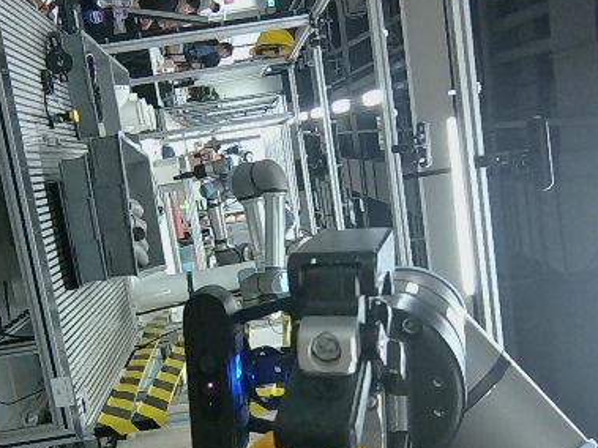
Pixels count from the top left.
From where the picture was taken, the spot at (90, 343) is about 222cm away.
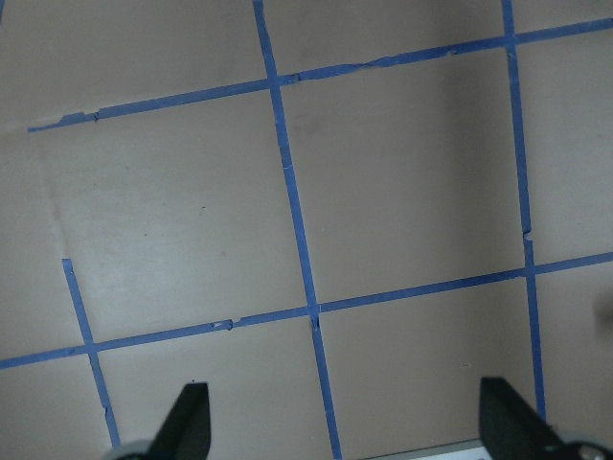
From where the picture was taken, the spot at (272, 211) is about 47cm away.
